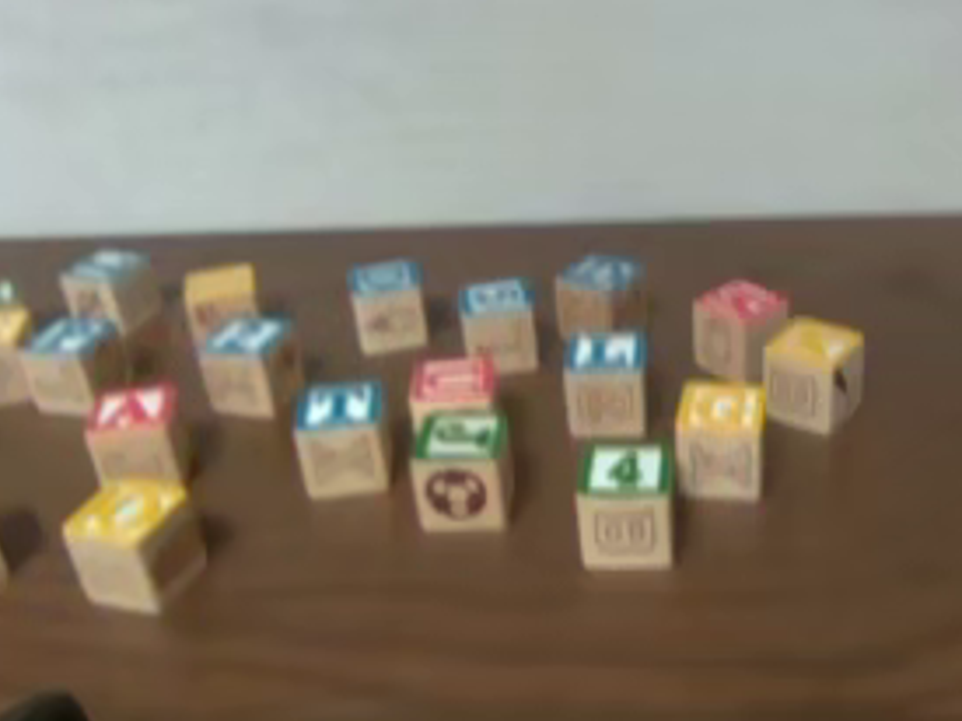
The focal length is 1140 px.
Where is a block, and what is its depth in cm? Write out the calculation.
Location: (131, 533)
Opposite edges: (116, 485), (158, 611)
Size in the image = sqrt((158 - 116)^2 + (611 - 485)^2) = 133 px
Physical size: about 4.4 cm
Depth = focal length * physical size / size in the image = 1140 * 4.4 / 133 = 37.7 cm
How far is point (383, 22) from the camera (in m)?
0.582
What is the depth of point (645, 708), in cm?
32.7
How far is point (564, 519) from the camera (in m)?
0.403
